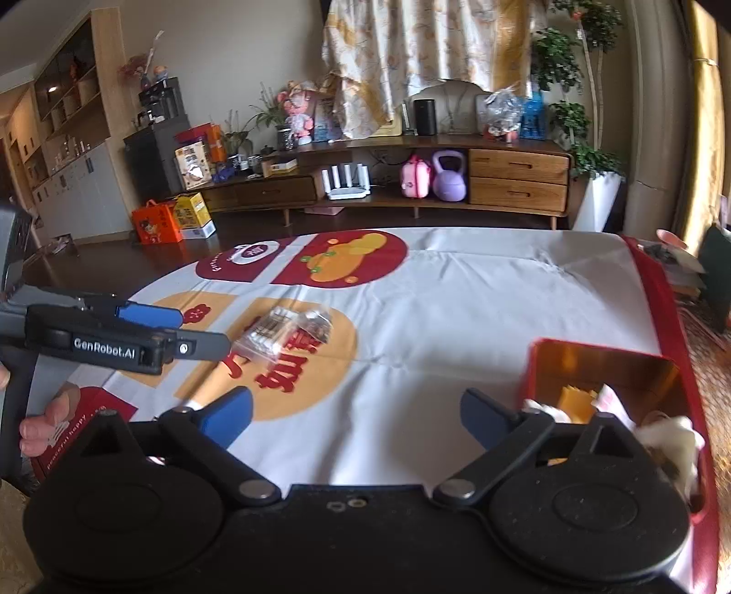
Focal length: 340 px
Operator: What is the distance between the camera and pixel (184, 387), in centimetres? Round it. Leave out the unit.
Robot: 38
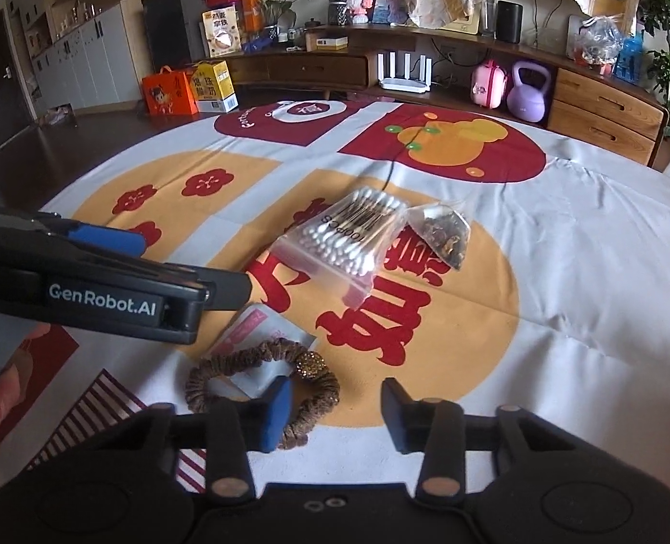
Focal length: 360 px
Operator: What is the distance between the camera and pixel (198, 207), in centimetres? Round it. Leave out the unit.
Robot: 30
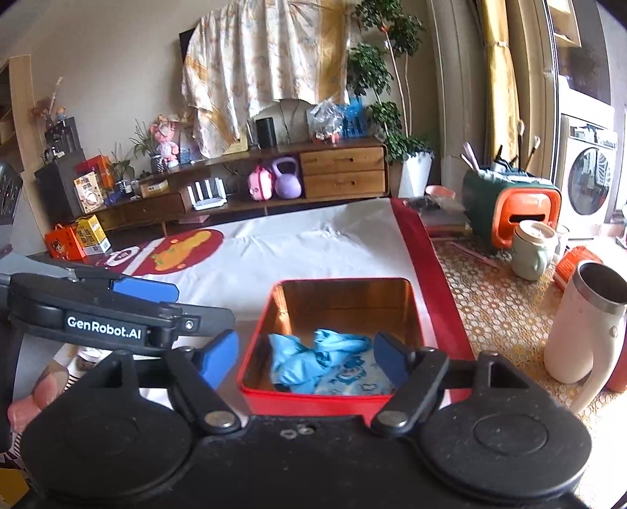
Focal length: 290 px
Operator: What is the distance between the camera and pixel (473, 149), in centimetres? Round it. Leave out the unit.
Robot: 140
